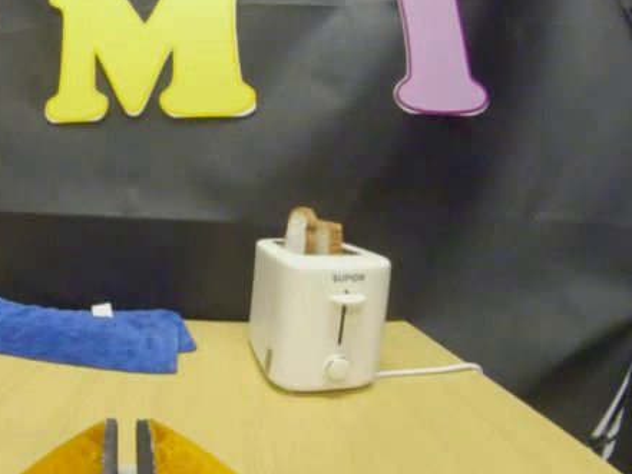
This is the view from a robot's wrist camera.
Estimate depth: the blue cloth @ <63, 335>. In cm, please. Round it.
The blue cloth @ <63, 335> sits about 51 centimeters away.
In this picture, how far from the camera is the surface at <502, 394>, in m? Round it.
Around 0.48 meters.
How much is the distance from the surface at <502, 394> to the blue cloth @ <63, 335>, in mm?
Estimated: 556 millimeters.
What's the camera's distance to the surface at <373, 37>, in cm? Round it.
65 centimeters.
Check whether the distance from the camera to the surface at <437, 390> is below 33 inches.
Yes.
